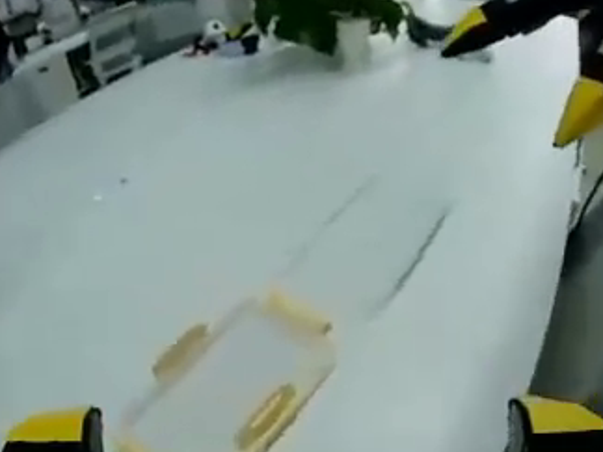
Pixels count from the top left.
(1) Pick the farther one: the spot at pixel (274, 265) or the spot at pixel (205, 10).
Solution: the spot at pixel (205, 10)
(2) How far is the spot at pixel (421, 54) from me, looking through this camera in m? No need to be exact.
Solution: ~0.89 metres
(3) Can you see whether the spot at pixel (242, 356) or the spot at pixel (30, 97) is farther from the camera?
Solution: the spot at pixel (30, 97)
(4) Estimate the camera's range to the spot at pixel (270, 345). (in m) No need to be exact.
Solution: ~0.33 metres
(5) Give me the direct distance from the spot at pixel (205, 10) to the spot at pixel (270, 345). (in m) No need to be exact.
Solution: ~1.59 metres
(6) what is distance of the spot at pixel (138, 30) to the camera
(in m) No need to be exact.
Solution: ~2.45 metres
(7) Estimate, in the real 3D scene, the distance from the spot at pixel (138, 30) to the spot at pixel (30, 97). (in m) No need to be exact.
Solution: ~1.96 metres
